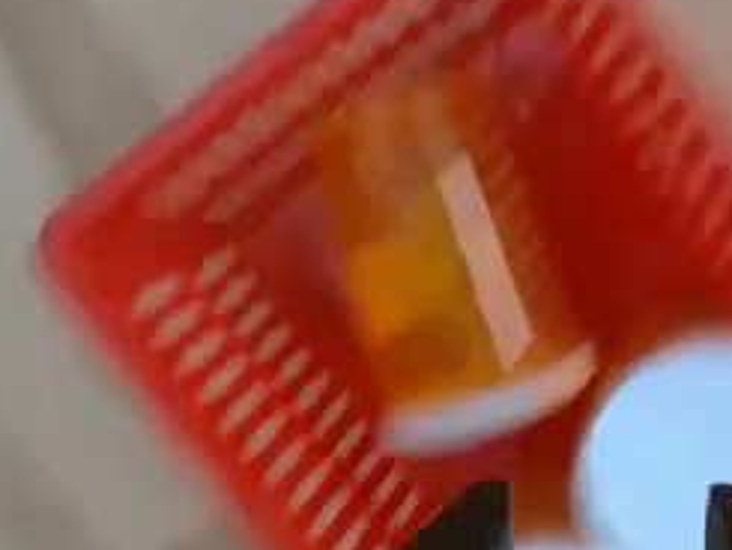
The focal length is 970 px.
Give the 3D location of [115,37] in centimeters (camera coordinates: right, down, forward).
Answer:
(-5.6, -5.4, 23.8)

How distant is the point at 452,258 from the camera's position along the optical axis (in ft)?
0.601

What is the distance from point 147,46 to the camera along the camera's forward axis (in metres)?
0.237

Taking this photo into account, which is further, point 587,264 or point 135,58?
point 135,58

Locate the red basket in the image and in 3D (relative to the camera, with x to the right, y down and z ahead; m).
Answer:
[515, 288], at (0.029, 0.003, 0.182)

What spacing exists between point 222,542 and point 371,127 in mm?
123

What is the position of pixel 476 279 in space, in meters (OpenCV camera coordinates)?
(0.021, 0.001, 0.182)

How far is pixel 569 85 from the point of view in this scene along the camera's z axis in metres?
0.187

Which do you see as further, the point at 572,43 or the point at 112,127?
the point at 112,127

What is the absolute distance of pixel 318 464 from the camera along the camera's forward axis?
210mm

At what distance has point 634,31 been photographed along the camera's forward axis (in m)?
0.172

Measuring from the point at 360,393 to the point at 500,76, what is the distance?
2.97 inches

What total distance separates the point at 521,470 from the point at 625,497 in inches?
1.42

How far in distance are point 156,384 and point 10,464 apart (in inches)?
3.59

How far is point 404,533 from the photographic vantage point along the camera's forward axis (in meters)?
0.214

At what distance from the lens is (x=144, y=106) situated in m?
0.239

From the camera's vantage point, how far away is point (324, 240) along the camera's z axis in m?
0.212

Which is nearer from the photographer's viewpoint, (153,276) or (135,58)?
(153,276)
